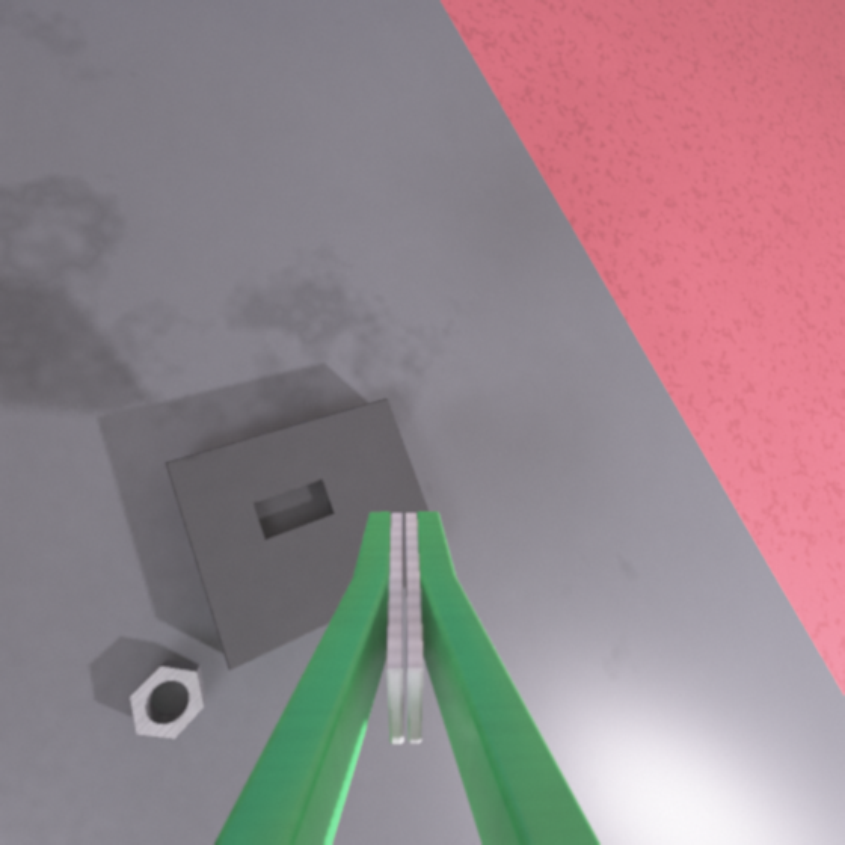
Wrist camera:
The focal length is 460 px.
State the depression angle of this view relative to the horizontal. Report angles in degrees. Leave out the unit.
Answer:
66
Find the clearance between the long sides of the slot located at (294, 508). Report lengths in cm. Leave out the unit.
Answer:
1.2
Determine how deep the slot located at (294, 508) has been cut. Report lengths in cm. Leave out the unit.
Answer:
0.5
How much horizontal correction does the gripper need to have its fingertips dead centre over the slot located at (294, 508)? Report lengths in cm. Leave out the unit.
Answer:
2.4
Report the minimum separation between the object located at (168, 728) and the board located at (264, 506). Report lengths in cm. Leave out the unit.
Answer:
0.8
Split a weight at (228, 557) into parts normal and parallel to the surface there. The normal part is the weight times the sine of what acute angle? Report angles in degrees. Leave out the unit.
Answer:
90
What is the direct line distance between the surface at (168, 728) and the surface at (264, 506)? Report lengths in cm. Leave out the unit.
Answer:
6.1
